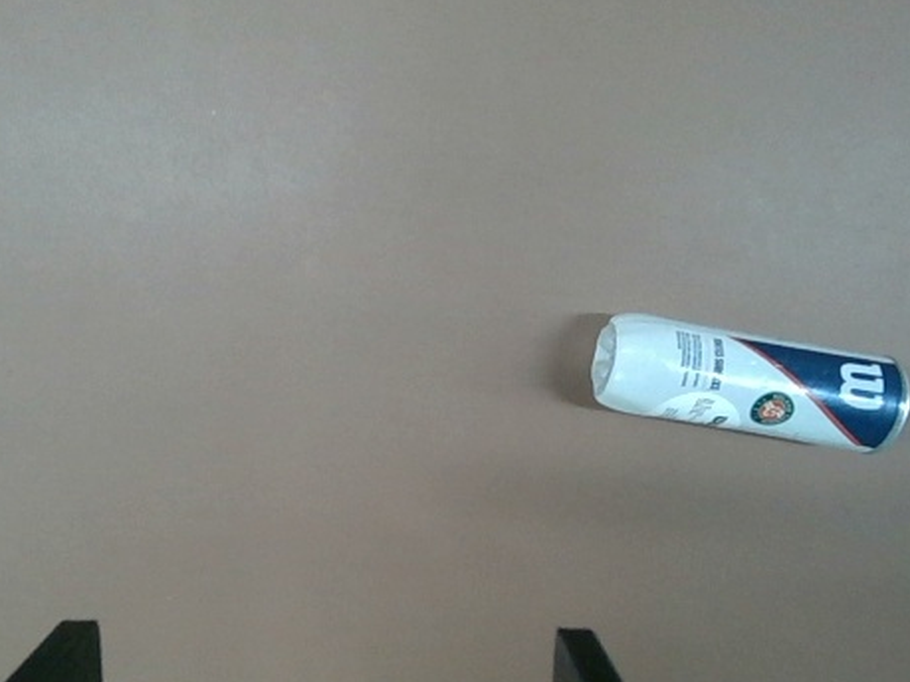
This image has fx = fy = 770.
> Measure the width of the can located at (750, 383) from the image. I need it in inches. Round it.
It measures about 3 in.
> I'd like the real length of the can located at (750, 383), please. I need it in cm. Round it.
22 cm.
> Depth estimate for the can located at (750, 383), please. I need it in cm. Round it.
55 cm from the camera.
